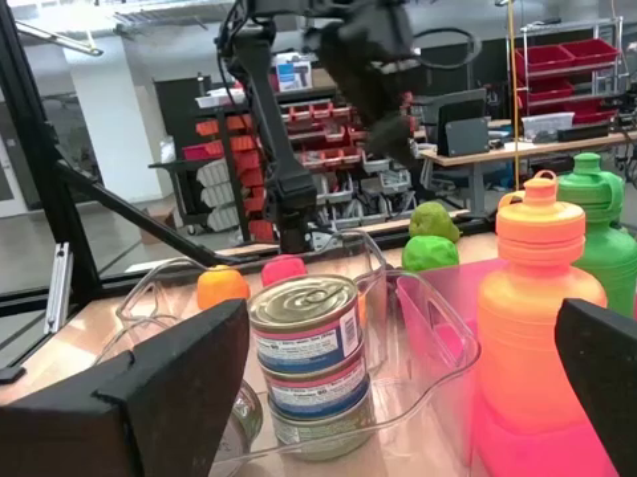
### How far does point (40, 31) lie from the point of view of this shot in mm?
4262

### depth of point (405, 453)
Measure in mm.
318

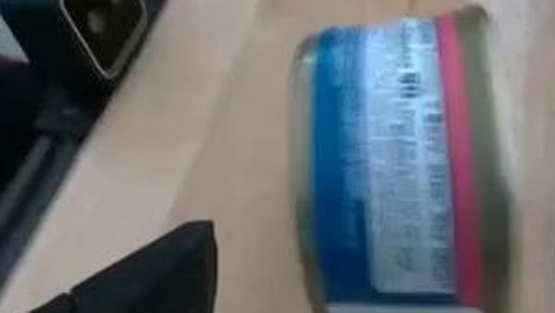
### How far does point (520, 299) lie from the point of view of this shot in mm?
181

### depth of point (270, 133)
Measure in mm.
236

